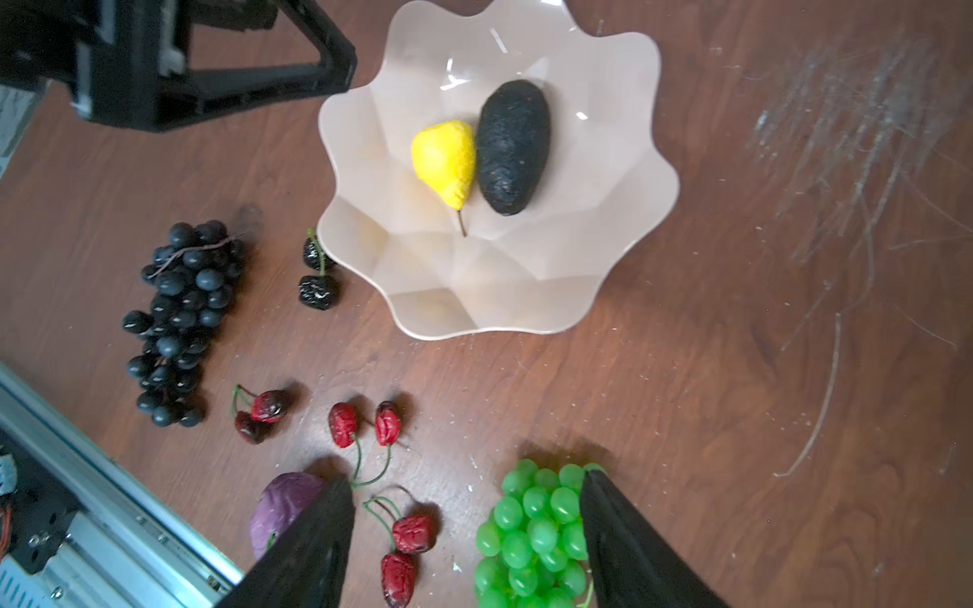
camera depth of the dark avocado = 0.24 metres.
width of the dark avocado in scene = 0.05 metres.
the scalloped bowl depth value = 0.26 metres.
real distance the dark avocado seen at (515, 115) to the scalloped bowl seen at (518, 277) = 0.11 metres.
